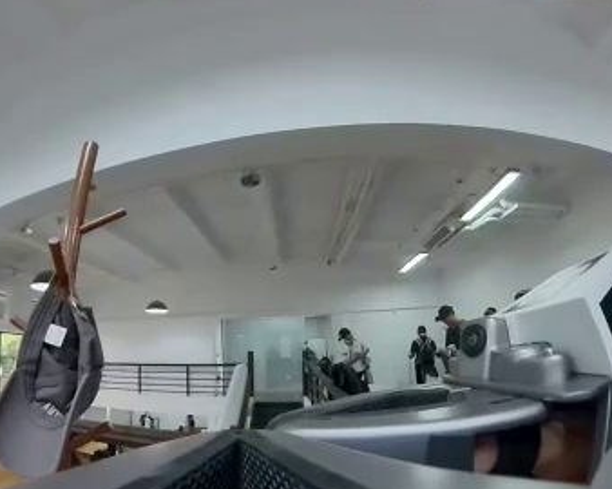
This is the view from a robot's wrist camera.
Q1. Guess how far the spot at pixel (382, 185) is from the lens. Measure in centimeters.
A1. Its depth is about 379.0 cm.

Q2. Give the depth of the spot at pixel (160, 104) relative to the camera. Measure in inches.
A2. Close to 48.2 in.

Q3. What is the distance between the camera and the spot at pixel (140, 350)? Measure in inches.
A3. I'd estimate 214.1 in.

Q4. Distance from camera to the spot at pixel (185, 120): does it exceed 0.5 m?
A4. Yes

